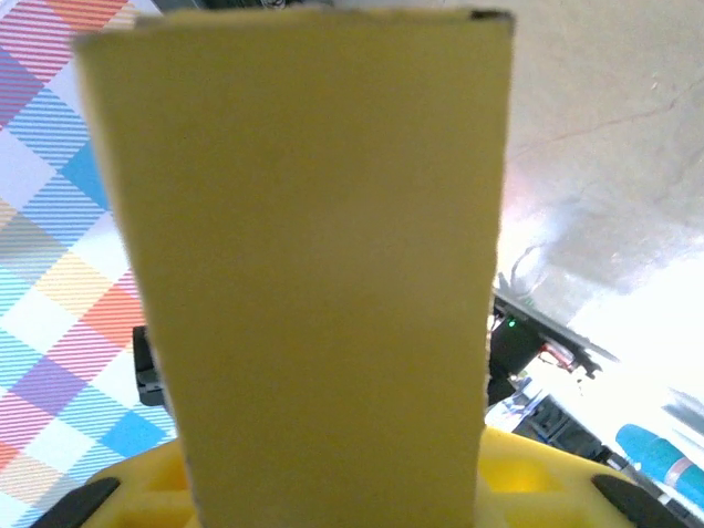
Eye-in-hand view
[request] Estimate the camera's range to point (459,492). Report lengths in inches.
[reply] 2.3 in
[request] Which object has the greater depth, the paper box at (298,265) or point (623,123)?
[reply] point (623,123)
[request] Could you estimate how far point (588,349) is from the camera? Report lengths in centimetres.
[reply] 44.6 cm
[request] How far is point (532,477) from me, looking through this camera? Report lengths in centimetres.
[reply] 6.3 cm
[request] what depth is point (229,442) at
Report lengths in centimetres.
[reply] 5.1 cm
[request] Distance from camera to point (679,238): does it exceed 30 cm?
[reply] no
